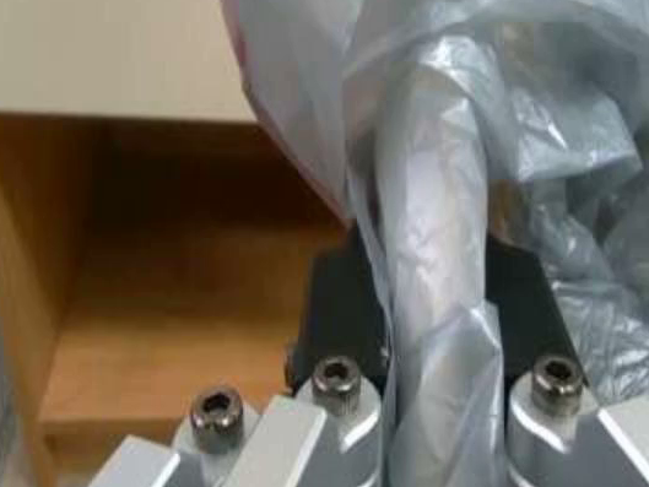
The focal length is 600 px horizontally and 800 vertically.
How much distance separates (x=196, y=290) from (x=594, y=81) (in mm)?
486

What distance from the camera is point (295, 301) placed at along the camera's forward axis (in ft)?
1.892

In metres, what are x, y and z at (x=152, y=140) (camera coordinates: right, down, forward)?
(-0.197, -0.089, 0.699)

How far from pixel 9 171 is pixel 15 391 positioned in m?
0.130

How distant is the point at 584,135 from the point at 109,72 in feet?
0.932

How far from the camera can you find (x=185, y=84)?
34.4 cm

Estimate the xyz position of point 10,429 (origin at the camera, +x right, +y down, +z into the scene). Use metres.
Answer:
(-0.277, 0.124, 0.544)

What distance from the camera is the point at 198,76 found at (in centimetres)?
34.3

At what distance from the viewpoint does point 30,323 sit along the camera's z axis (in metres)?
0.450

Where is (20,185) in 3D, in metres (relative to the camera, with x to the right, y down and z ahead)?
(-0.209, -0.030, 0.422)

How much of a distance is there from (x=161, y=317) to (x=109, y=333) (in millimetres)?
44

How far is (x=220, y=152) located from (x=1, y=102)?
1.230ft

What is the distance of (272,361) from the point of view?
0.528m

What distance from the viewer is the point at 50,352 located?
498 millimetres

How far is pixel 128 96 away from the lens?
13.56 inches

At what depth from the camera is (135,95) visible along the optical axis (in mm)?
345

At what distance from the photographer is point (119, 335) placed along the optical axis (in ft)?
1.726
